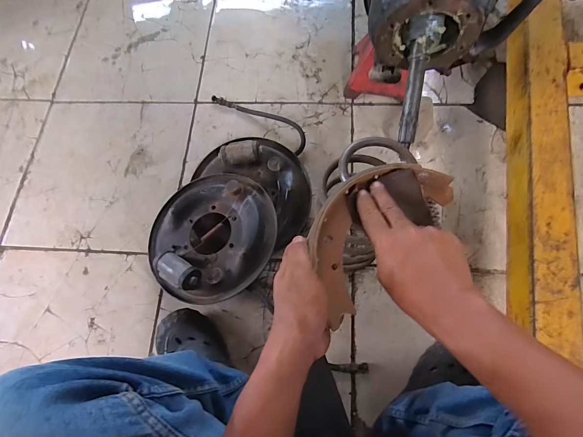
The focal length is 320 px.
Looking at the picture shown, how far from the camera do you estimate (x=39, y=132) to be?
2.783 ft

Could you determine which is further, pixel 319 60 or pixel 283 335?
pixel 319 60

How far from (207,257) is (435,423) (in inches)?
18.14

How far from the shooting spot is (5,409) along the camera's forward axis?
0.218m

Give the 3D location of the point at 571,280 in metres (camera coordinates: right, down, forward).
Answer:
(0.425, 0.094, 0.490)

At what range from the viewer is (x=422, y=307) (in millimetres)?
285

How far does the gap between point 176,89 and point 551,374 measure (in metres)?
0.915

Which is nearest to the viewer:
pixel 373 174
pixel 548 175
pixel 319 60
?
pixel 373 174

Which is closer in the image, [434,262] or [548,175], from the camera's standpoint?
[434,262]

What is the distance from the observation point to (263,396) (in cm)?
26.9

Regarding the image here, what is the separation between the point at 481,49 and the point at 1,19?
129.9 cm

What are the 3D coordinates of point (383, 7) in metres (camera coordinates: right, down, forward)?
(0.129, -0.297, 0.452)

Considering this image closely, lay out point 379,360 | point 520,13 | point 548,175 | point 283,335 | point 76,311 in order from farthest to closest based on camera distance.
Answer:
1. point 76,311
2. point 379,360
3. point 548,175
4. point 520,13
5. point 283,335

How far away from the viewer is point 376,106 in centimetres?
79.9

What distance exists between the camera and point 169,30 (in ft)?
3.000

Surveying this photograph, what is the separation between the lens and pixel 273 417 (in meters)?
0.265

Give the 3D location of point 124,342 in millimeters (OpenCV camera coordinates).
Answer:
(-344, 256, 665)

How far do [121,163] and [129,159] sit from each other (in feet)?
0.073

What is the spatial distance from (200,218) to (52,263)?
0.371 m

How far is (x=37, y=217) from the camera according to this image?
0.773 m

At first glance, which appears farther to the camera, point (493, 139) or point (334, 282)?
point (493, 139)

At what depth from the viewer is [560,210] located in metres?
0.520

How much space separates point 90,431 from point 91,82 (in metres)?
0.916
